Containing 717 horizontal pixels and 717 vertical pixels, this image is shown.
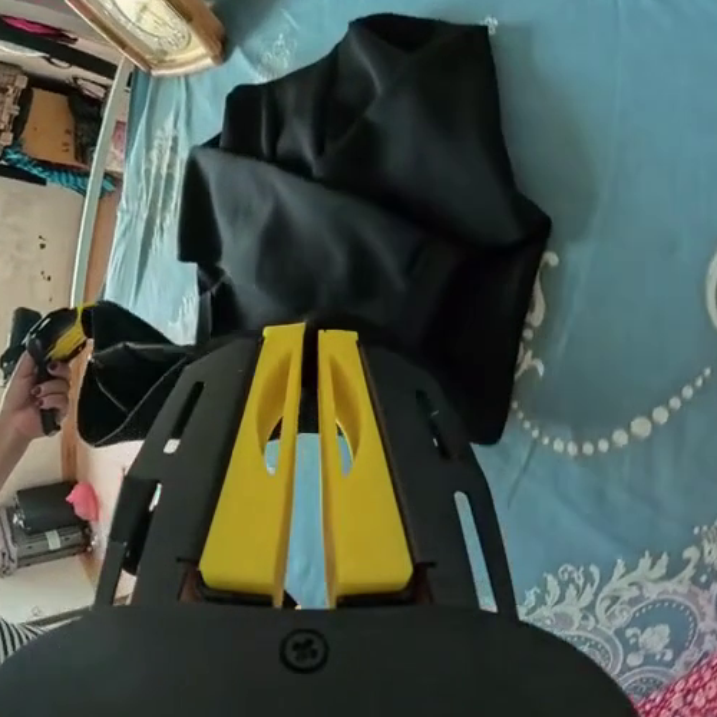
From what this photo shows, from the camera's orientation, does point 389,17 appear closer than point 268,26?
Yes

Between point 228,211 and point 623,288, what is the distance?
551 millimetres

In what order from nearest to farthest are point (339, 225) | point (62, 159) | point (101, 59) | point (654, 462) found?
point (654, 462), point (339, 225), point (101, 59), point (62, 159)

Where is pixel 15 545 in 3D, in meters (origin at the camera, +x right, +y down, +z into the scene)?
(-3.366, 1.951, 2.830)

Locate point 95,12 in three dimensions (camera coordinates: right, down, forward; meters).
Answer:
(-0.629, -0.869, 0.626)

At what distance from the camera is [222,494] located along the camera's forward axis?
0.07 meters

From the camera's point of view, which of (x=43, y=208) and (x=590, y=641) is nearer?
(x=590, y=641)

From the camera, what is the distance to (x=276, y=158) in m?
0.55

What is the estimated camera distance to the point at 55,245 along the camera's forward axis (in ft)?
8.55

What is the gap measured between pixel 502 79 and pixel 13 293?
3.67 metres

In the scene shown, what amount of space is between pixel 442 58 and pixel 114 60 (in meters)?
1.12

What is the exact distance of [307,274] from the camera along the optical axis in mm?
513

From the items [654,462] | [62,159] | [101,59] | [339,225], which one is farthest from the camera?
[62,159]

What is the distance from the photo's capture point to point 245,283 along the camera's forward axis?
1.908 feet

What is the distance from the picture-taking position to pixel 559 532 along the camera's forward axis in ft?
1.28

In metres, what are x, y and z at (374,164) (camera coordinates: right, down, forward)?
(0.023, -0.227, 0.441)

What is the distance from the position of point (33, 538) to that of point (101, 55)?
14.310 feet

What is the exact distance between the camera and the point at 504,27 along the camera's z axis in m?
0.36

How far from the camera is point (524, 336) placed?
410 mm

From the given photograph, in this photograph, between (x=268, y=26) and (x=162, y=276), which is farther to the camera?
(x=162, y=276)

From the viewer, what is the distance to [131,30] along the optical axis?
692mm

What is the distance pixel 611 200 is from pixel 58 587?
4.95m

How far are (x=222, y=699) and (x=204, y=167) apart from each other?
718mm
